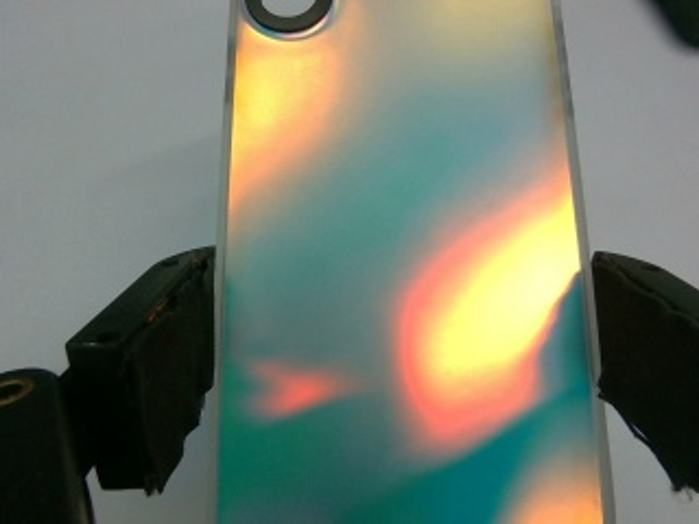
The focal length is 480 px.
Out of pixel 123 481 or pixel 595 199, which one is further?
pixel 595 199

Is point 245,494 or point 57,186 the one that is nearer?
point 245,494

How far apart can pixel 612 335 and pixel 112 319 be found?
8.2 cm

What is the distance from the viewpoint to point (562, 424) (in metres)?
0.079

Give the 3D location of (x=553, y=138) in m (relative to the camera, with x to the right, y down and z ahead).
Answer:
(0.037, -0.023, 0.086)

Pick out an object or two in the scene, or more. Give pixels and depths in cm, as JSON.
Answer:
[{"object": "case", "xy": [403, 271], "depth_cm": 8.0}]

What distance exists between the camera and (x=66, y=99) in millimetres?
225

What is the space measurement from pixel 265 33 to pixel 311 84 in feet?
0.044

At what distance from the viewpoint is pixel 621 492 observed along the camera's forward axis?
0.478 feet

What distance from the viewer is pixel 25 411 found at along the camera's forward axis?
0.191 feet

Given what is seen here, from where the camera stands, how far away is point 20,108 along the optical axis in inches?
8.73

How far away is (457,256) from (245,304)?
1.45 inches

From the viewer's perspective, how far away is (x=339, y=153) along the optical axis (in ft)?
0.274

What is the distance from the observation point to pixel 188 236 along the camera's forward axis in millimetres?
190

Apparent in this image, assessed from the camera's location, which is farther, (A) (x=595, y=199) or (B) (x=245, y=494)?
(A) (x=595, y=199)

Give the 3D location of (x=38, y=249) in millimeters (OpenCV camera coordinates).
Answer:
(-122, -5, 188)

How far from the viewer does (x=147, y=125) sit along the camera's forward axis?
216 mm
